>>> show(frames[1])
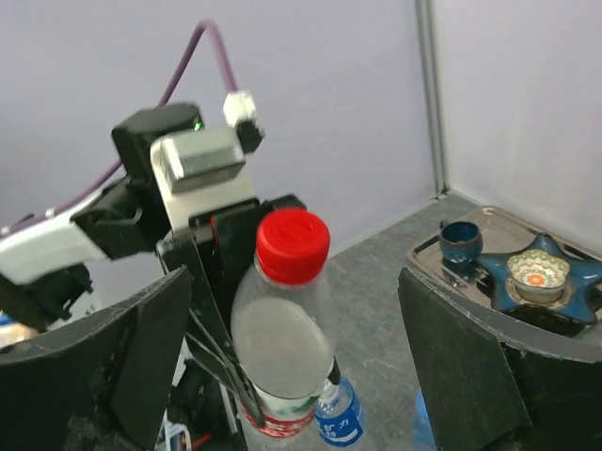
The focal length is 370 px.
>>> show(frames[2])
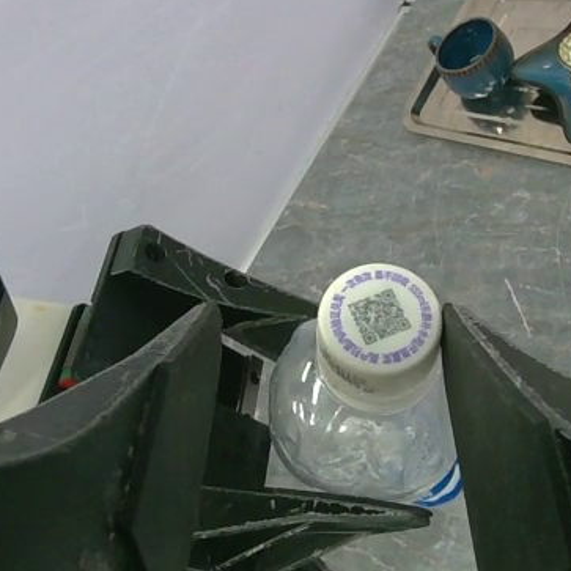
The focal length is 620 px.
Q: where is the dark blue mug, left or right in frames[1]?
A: right
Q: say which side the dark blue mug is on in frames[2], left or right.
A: right
